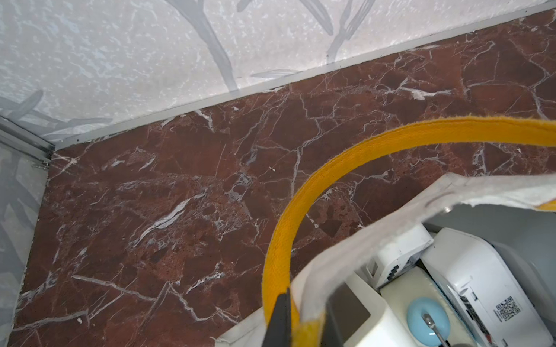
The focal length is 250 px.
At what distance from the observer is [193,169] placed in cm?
43.4

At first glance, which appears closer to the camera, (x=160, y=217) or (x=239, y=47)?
(x=160, y=217)

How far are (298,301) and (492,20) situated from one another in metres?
0.635

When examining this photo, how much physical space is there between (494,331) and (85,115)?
0.649 m

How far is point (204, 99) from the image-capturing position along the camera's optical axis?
505 mm

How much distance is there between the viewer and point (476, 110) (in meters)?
0.373

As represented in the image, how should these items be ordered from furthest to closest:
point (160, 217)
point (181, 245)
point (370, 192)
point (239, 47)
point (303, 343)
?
point (239, 47), point (160, 217), point (181, 245), point (370, 192), point (303, 343)

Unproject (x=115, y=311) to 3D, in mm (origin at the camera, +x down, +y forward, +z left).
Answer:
(173, 367, 215)

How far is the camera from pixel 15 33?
37.0 cm

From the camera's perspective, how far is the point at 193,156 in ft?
1.460

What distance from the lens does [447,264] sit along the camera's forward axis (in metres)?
0.186

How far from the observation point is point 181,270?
0.371 metres

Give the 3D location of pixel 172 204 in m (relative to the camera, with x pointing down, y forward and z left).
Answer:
(0.044, 0.416, 0.163)

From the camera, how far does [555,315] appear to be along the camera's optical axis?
153mm

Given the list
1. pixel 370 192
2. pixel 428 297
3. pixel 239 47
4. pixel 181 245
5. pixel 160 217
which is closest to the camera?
pixel 428 297

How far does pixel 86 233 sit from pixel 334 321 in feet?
1.532

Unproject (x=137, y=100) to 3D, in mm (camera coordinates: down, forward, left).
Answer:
(-129, 497, 260)

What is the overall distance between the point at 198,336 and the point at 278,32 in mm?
442

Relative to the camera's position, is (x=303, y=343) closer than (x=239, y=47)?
Yes

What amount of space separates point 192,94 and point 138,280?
1.033 feet

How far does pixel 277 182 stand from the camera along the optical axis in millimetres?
394

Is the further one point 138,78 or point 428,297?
point 138,78

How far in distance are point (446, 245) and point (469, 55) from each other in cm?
40.1
